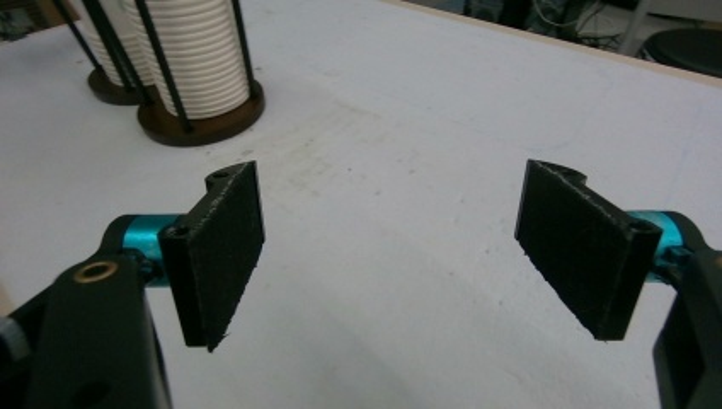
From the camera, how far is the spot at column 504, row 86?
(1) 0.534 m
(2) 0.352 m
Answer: (2) 0.352 m
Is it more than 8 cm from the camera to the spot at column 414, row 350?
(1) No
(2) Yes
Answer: (2) Yes
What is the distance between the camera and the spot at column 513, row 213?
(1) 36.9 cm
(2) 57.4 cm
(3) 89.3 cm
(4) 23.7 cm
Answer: (4) 23.7 cm
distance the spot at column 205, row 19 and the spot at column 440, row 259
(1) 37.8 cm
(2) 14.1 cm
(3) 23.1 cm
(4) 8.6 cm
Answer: (3) 23.1 cm
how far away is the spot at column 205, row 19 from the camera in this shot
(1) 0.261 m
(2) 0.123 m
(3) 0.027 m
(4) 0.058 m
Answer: (1) 0.261 m
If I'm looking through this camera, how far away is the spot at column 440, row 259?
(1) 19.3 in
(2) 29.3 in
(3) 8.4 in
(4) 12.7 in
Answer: (3) 8.4 in
